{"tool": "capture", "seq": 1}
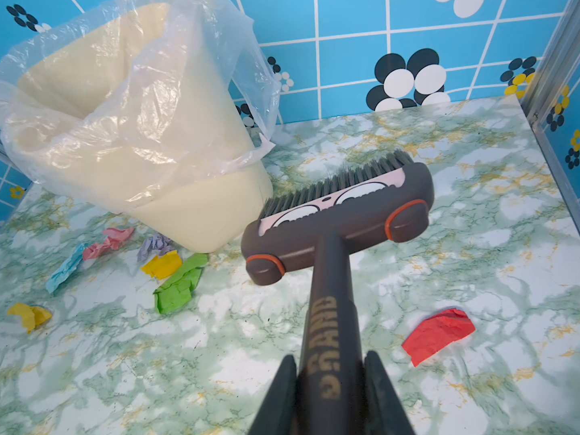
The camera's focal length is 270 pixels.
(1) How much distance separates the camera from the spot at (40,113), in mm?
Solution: 310
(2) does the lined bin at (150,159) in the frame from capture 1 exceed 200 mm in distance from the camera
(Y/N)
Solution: Y
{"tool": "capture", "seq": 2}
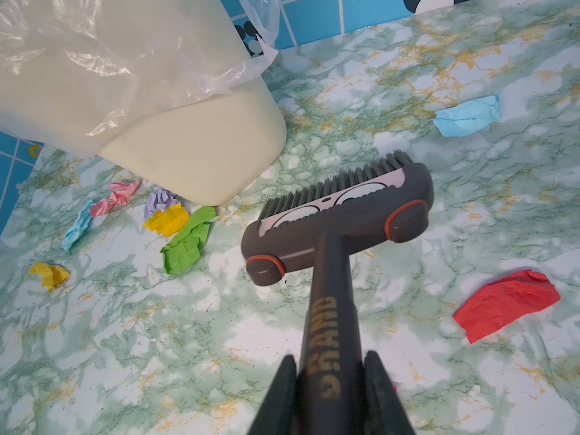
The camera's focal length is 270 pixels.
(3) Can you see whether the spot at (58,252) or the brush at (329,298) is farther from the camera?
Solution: spot at (58,252)
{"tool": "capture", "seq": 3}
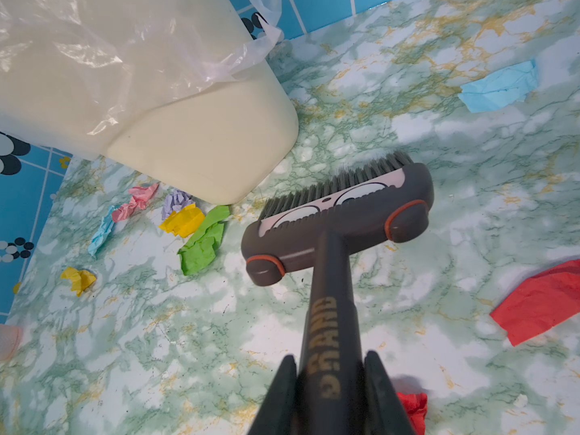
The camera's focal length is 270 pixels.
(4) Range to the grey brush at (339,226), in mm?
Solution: 161
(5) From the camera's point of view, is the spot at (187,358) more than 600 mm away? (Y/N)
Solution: N
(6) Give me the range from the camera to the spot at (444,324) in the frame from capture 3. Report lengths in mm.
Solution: 231
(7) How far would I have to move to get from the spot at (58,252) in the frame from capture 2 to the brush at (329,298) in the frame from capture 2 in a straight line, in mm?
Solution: 616
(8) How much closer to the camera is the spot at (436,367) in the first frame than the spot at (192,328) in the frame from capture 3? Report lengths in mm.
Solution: 65
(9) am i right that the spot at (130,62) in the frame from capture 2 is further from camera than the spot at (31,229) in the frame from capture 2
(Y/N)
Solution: N
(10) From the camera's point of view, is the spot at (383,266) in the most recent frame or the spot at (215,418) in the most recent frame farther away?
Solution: spot at (215,418) in the most recent frame
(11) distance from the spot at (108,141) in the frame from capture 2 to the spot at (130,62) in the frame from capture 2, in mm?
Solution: 80
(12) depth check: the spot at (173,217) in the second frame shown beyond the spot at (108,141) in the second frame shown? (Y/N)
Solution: Y
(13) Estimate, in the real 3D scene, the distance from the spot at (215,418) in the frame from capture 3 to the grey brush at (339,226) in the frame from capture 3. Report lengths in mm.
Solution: 282
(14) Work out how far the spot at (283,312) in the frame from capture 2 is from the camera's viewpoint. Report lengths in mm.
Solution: 327
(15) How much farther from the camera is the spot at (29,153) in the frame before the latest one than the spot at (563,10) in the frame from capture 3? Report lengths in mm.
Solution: 512
